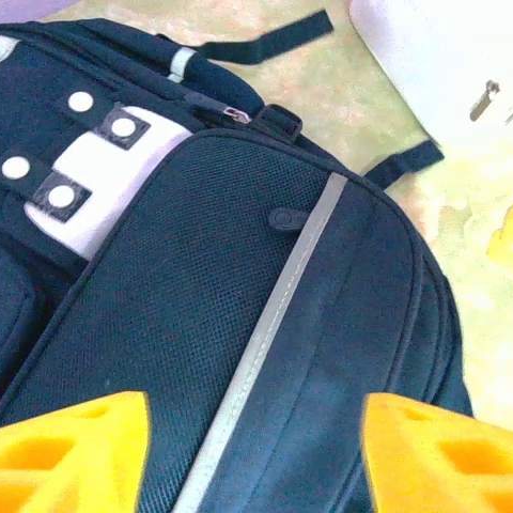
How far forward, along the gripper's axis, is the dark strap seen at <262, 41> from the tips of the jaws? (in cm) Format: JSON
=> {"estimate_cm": 41.5}
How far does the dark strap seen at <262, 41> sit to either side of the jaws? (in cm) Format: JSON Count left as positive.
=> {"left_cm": -0.3}
